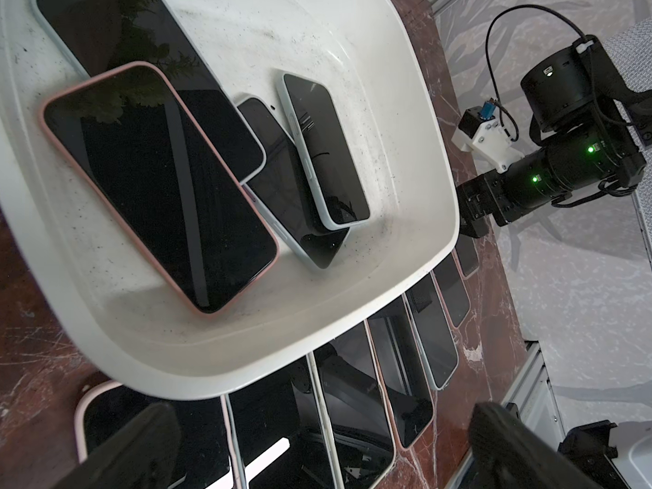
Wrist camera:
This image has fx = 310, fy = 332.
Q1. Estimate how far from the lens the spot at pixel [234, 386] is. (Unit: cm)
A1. 14.1 centimetres

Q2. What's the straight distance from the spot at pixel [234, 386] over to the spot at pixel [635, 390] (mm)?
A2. 766 millimetres

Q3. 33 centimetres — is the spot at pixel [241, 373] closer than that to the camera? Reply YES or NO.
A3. YES

